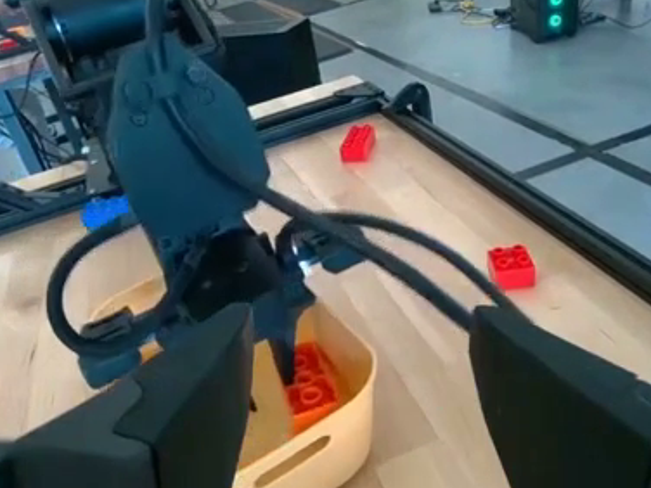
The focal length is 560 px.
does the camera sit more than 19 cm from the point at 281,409 Yes
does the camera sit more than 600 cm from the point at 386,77 No
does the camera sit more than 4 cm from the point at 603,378 Yes
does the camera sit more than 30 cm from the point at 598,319 Yes
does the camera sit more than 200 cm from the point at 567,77 Yes
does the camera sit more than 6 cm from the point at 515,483 Yes
